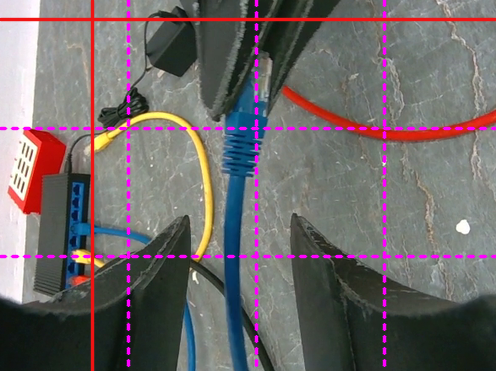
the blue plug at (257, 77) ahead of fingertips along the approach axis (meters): 0.03
